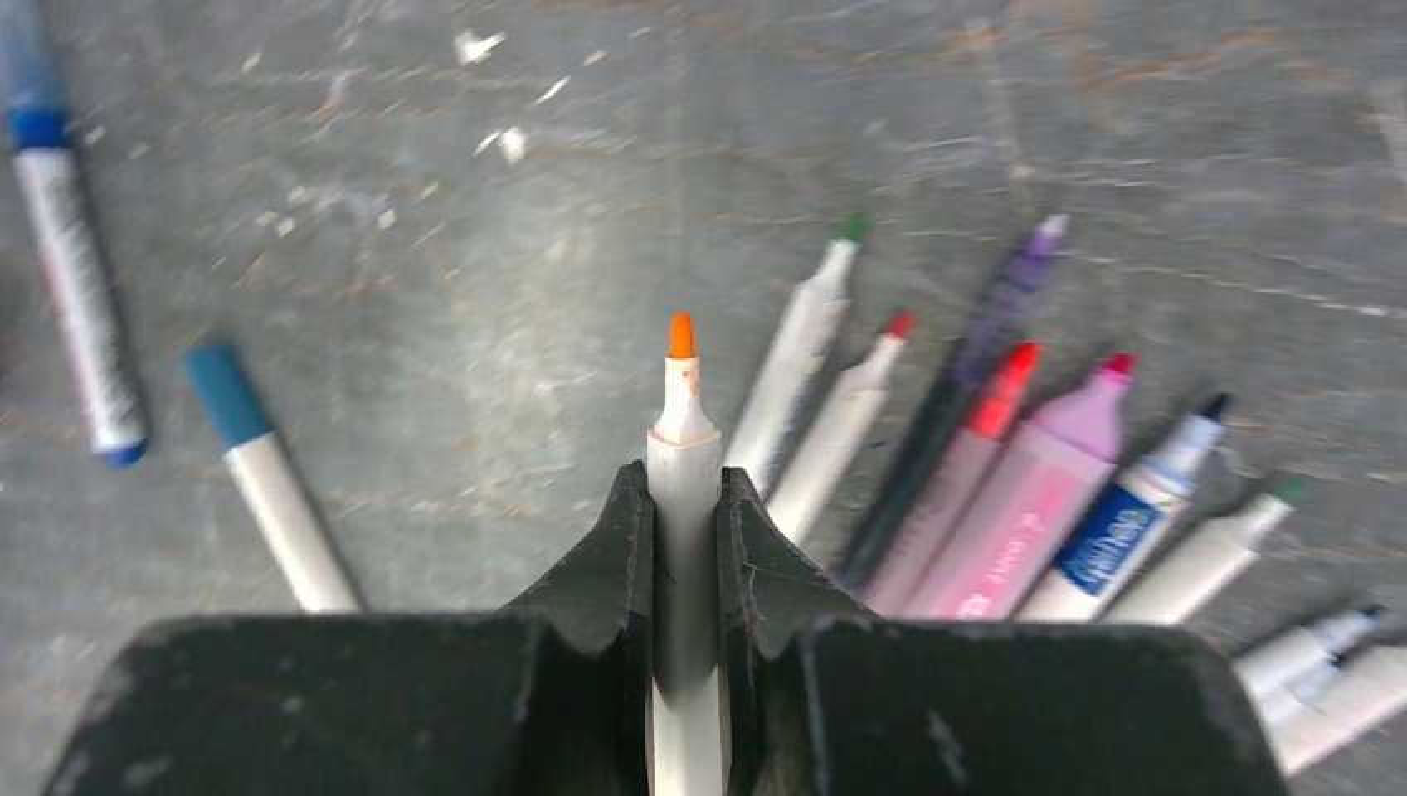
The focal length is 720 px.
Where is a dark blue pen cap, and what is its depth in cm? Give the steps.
Location: (221, 388)
Endpoints: (202, 347), (248, 440)
Size in the image = √((248 - 202)² + (440 - 347)²) = 104 px
Real size ≈ 3.1 cm
Depth = focal length × real size / size in the image = 720 × 3.1 / 104 = 21.5 cm
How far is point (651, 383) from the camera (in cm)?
19.8
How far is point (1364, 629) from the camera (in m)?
0.187
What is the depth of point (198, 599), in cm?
24.2
